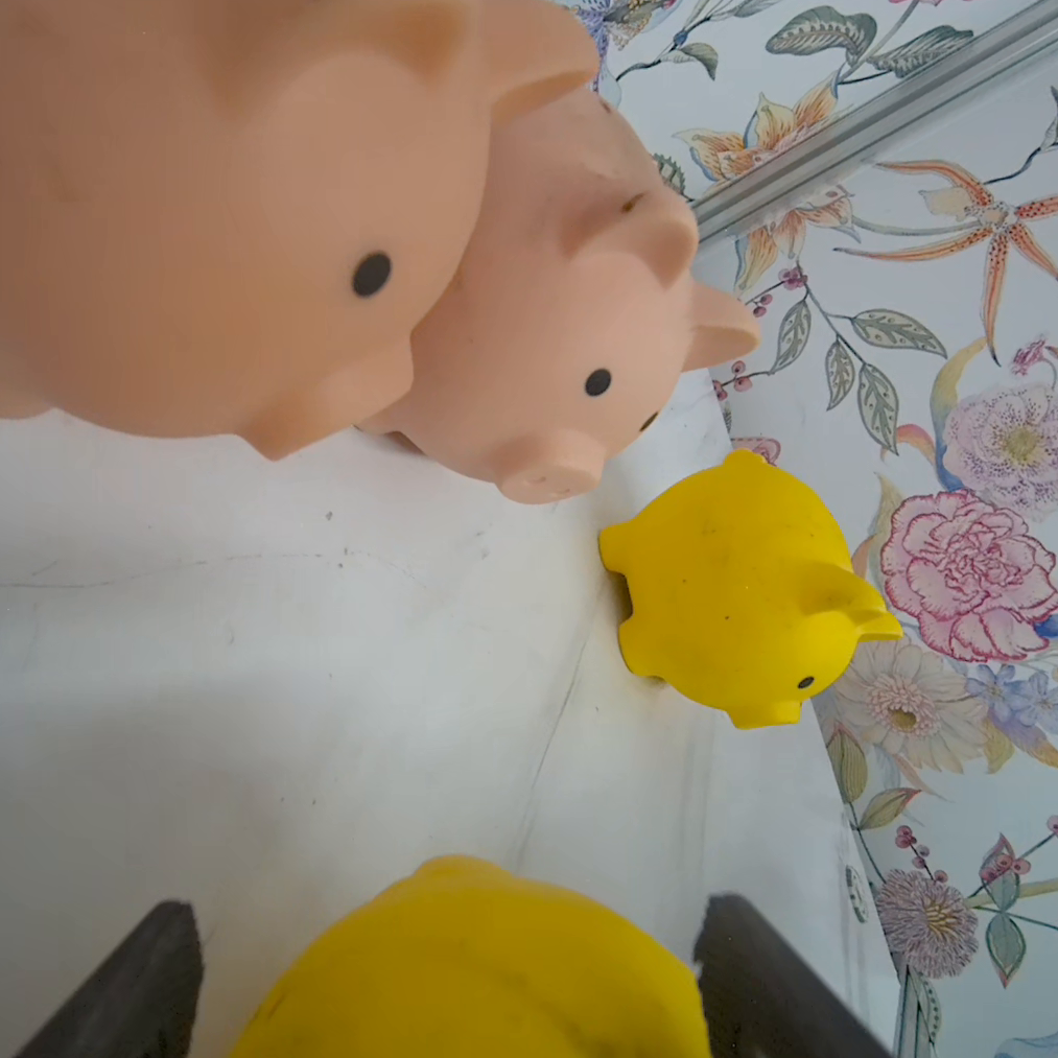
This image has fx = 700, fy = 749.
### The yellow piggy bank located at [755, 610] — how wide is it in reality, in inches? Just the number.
4.3

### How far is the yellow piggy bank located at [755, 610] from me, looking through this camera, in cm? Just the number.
29.6

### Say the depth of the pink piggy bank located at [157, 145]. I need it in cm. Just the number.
8.2

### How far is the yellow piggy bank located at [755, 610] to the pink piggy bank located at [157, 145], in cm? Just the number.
27.8

